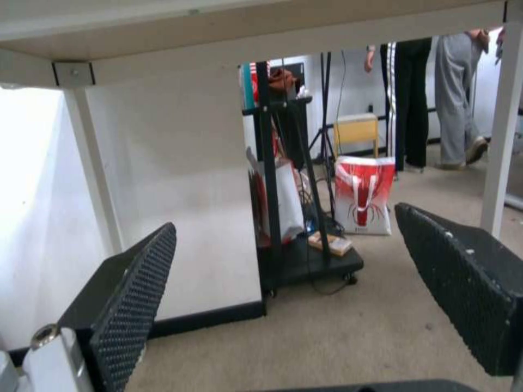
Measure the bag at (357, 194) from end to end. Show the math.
True span ≈ 25.8 cm
Edges: (335, 194), (387, 196)
Span in the image = √((387 - 335)² + (196 - 194)²) = 52 px
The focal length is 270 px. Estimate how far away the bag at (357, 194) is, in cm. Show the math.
Depth = focal length · true span / span in the image = 270 · 25.8 / 52 = 134.0 cm
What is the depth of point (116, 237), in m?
0.810
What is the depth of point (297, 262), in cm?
112.5
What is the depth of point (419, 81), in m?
2.079
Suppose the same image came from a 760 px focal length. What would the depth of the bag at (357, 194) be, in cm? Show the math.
Depth = focal length · true span / span in the image = 760 · 25.8 / 52 = 377.1 cm
